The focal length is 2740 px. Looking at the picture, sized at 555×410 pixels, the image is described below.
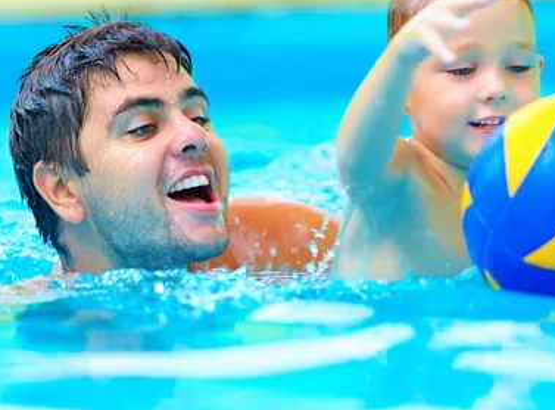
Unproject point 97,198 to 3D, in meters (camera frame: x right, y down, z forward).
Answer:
(-0.40, -0.01, 6.18)

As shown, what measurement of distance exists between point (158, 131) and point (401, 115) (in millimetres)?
975

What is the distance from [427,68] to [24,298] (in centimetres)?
106

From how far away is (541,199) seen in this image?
194 inches

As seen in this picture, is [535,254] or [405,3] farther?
[405,3]

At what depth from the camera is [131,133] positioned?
6.04 m

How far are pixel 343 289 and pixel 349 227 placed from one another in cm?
27

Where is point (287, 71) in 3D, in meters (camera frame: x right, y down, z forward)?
(0.05, -0.64, 13.18)

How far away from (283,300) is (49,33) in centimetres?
739

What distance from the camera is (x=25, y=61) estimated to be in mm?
13058

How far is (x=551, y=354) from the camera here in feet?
16.2

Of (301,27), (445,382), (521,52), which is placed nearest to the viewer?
(445,382)

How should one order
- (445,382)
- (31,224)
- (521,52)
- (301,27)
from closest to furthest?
(445,382), (521,52), (31,224), (301,27)

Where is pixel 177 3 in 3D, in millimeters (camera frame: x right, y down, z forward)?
(-487, -978, 13330)

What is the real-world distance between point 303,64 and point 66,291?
23.2 ft

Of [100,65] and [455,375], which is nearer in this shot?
[455,375]

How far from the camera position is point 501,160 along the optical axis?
5.04 metres

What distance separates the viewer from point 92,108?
20.2 feet

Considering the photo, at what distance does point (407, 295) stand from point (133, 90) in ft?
2.66

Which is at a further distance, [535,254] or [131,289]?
[131,289]

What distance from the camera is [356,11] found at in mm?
13480

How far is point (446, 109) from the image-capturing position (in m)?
5.88

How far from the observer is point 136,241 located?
6098mm
